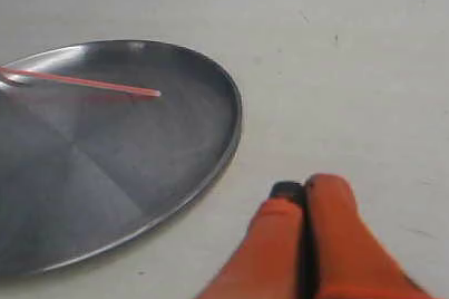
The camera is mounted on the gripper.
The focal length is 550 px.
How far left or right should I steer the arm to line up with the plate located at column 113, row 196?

12.0 centimeters to the left

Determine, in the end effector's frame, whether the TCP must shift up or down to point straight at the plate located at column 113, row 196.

down

